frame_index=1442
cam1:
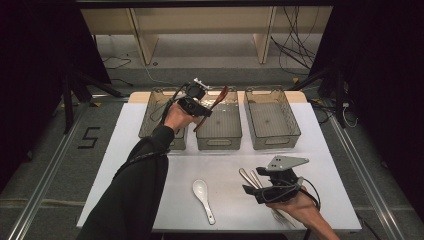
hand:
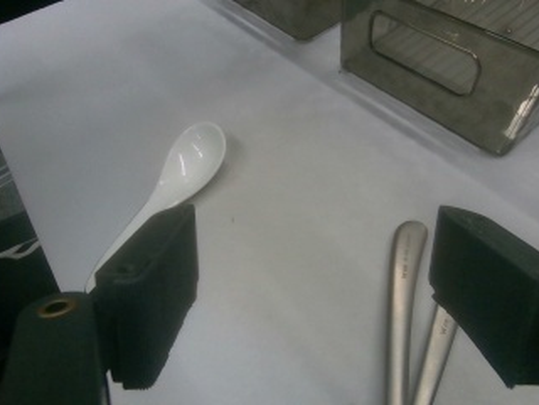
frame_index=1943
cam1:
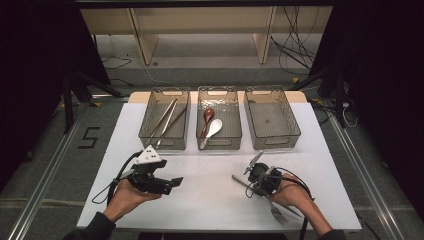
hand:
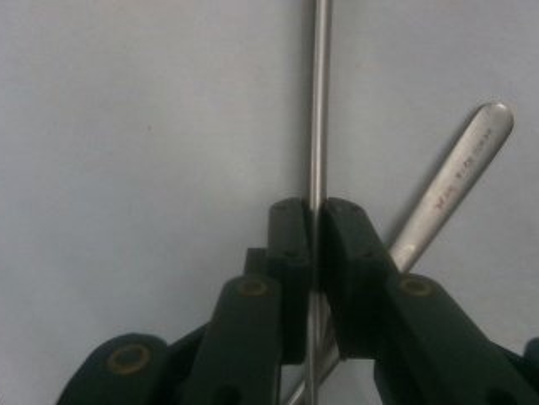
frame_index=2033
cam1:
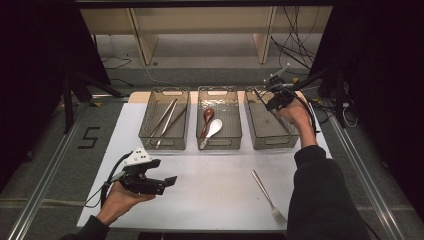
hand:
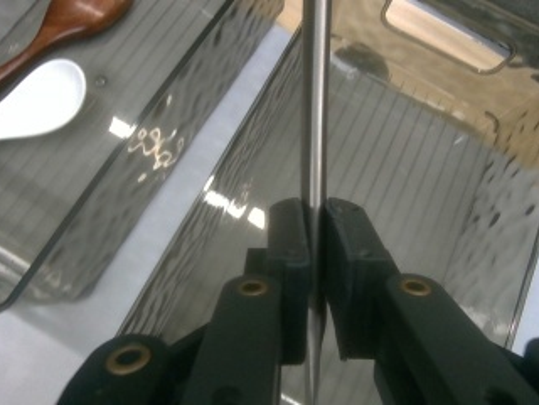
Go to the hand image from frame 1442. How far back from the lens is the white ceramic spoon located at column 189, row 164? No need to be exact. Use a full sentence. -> From the lens, the white ceramic spoon located at column 189, row 164 is about 252 mm away.
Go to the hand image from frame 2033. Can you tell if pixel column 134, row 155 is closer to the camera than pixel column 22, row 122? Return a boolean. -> true
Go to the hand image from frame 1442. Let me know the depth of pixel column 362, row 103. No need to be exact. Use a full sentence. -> From where the picture was taken, pixel column 362, row 103 is about 282 mm away.
